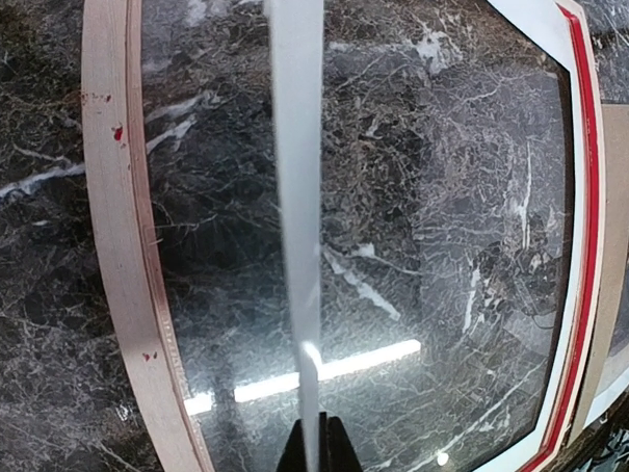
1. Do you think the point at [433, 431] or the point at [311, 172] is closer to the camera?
The point at [311, 172]
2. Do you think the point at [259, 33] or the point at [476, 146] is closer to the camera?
The point at [259, 33]
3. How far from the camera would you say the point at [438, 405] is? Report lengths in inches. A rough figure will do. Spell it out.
Eight inches
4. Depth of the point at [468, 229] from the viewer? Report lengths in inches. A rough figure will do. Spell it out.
Seven inches
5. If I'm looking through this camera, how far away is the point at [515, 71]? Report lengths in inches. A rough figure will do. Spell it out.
Seven inches
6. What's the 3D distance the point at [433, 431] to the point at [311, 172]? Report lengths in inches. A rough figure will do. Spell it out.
Seven inches
